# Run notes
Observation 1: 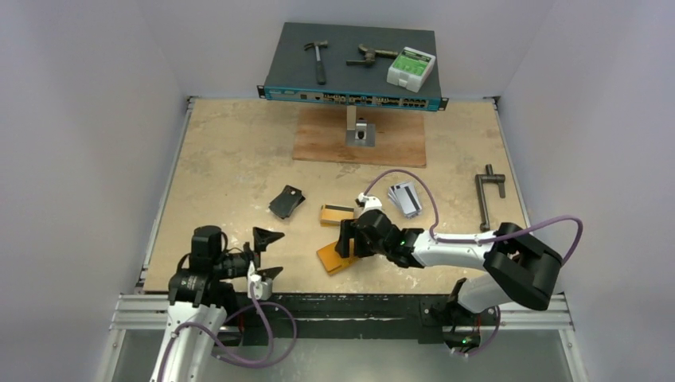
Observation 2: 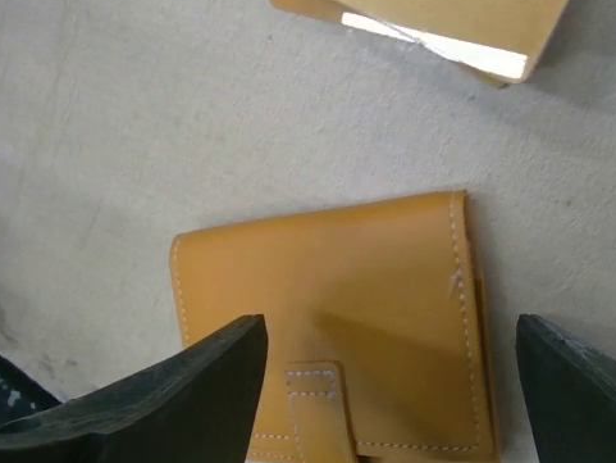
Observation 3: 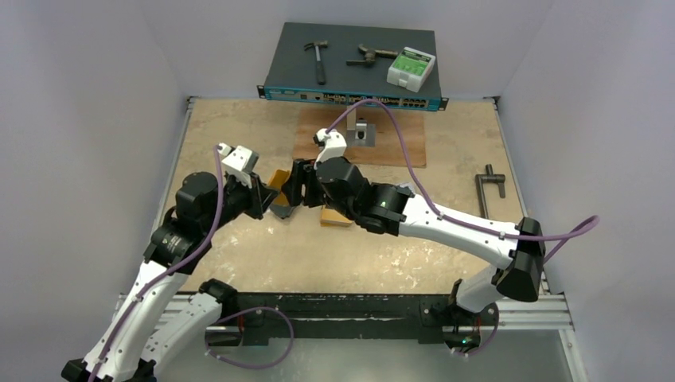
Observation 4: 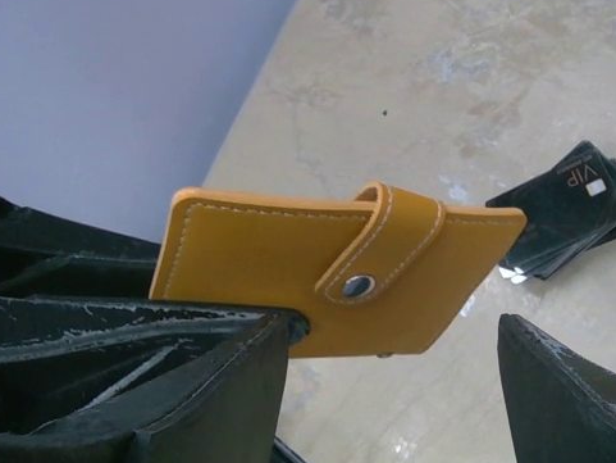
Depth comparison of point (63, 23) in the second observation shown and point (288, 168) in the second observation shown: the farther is point (63, 23) in the second observation shown.
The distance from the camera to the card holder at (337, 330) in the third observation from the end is 161 millimetres.
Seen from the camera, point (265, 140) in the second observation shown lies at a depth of 186 millimetres.
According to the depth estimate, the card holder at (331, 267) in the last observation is 153 millimetres from the camera.
